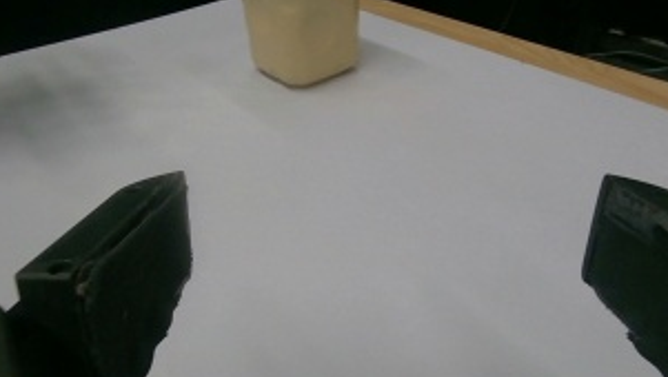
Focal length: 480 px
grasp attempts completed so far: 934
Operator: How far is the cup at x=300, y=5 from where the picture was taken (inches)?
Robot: 14.8 inches
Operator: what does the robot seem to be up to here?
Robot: it seems to be moving its open gripper toward something on the table to pick it up.
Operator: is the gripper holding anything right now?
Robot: no, it's empty
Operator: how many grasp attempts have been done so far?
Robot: 934 attempts
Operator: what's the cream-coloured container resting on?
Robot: the white tabletop
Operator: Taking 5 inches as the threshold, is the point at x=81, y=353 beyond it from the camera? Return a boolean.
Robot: false
